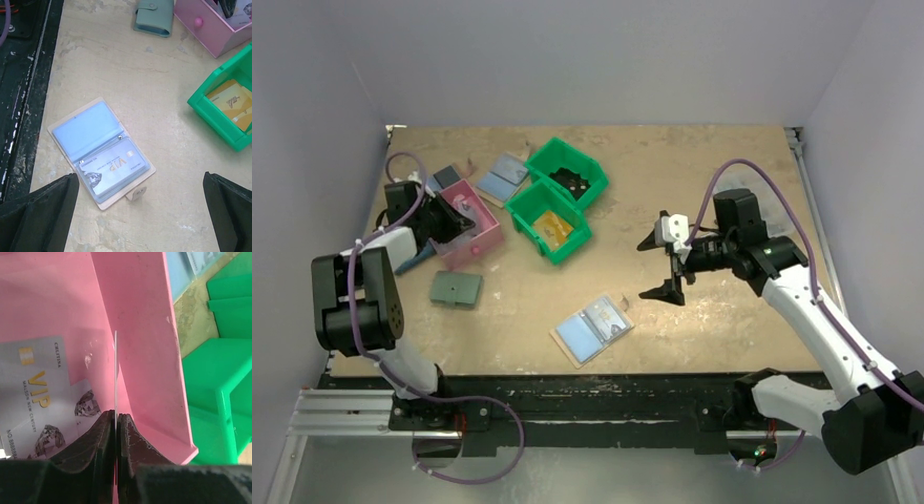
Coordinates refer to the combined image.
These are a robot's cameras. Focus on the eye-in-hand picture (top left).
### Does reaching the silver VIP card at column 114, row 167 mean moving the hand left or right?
Left, I think.

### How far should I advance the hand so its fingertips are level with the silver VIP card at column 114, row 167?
13.2 centimeters from the fingertips.

